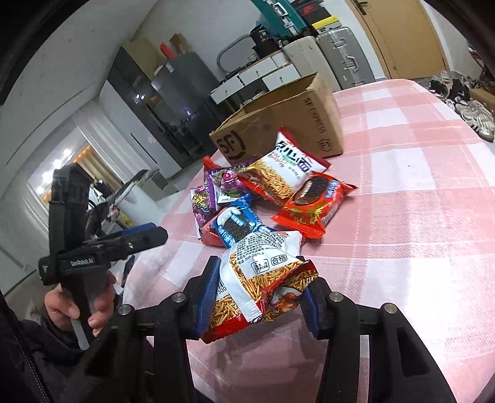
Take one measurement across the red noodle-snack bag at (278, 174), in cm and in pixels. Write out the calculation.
Physical size ≈ 8.5 cm
Endpoints: (259, 194), (301, 150)
Size in pixels = √((301 - 259)² + (194 - 150)²) = 61 px
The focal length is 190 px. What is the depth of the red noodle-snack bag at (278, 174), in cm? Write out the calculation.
Depth = focal length · physical size / size in pixels = 190 · 8.5 / 61 = 26.5 cm
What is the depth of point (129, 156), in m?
3.322
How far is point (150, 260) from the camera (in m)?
0.405
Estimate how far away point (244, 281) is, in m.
0.094
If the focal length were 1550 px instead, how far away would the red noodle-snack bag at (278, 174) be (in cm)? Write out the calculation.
Depth = focal length · physical size / size in pixels = 1550 · 8.5 / 61 = 216.0 cm
